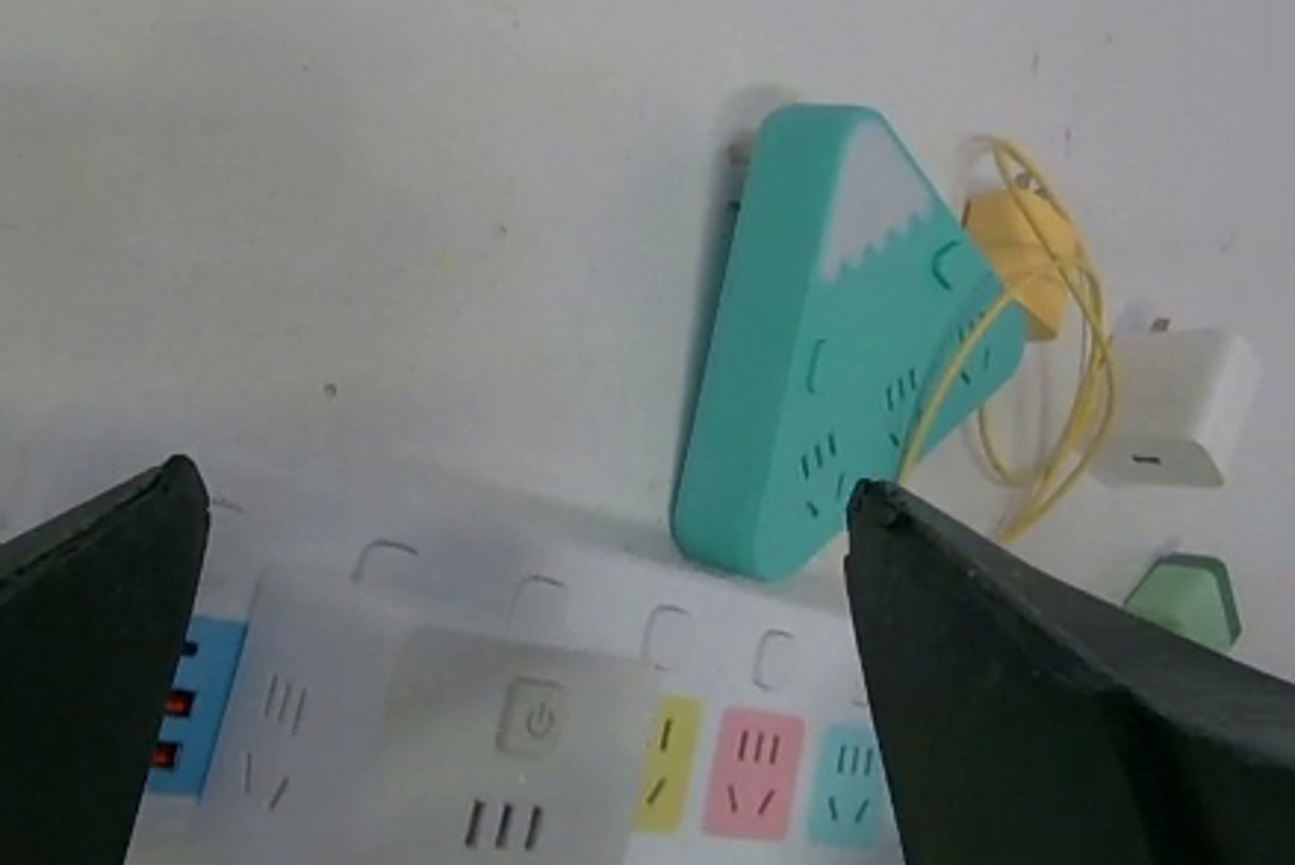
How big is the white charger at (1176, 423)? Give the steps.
Actual size ≈ 6.2 cm
Endpoints: (1166, 484), (1193, 330)
Apparent size = √((1193 − 1166)² + (484 − 330)²) = 156 px
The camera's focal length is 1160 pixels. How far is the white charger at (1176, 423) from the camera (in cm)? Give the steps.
Depth = focal length × actual size / apparent size = 1160 × 6.2 / 156 = 46.1 cm
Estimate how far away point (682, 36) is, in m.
0.34
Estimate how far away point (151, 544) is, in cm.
13.1
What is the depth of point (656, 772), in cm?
29.3
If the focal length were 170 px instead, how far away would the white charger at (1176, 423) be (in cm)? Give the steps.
Depth = focal length × actual size / apparent size = 170 × 6.2 / 156 = 6.8 cm
